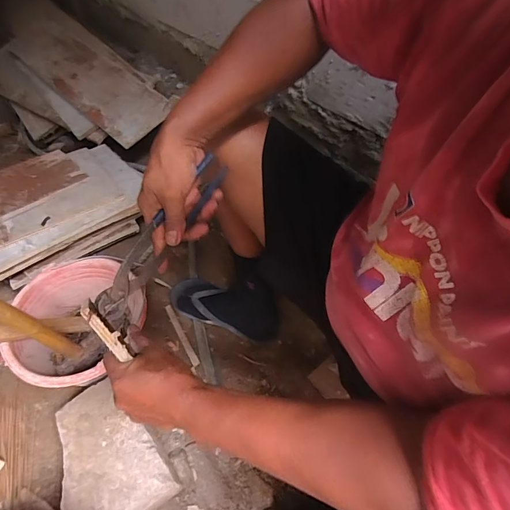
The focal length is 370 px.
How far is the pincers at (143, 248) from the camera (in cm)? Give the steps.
Edge pixels: (215, 156), (105, 319)
Physical size ≈ 23.0 cm
Size in pixels = √((215 − 105)² + (319 − 156)²) = 197 px
Distance = focal length × physical size / size in pixels = 370 × 23.0 / 197 = 43.2 cm
